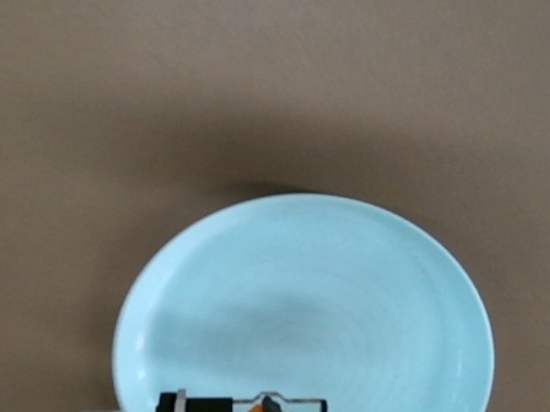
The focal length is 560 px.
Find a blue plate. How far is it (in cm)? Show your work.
Location: (293, 293)
Edge pixels: (138, 277), (489, 389)
Apparent size = √((489 - 138)² + (389 - 277)²) = 368 px
True size ≈ 17.3 cm
Distance from the camera = focal length × true size / apparent size = 560 × 17.3 / 368 = 26.3 cm
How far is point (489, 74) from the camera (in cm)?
23.6
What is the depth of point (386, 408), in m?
0.290
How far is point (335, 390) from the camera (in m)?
0.289
